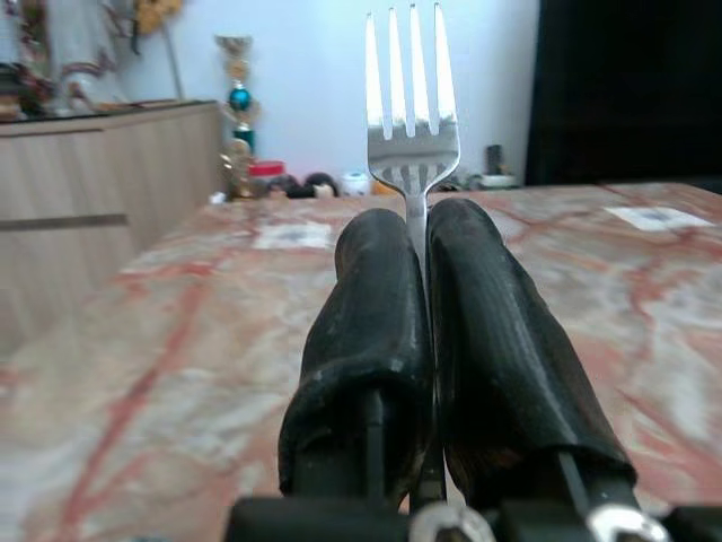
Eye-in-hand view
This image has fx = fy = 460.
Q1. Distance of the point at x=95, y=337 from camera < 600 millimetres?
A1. Yes

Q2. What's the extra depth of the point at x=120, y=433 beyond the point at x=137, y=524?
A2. ~63 millimetres

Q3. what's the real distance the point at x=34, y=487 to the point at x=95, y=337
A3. ~176 millimetres

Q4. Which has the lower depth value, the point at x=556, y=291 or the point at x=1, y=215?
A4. The point at x=556, y=291

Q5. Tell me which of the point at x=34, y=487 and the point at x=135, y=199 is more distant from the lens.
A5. The point at x=135, y=199

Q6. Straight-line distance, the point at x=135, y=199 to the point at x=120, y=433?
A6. ~673 millimetres

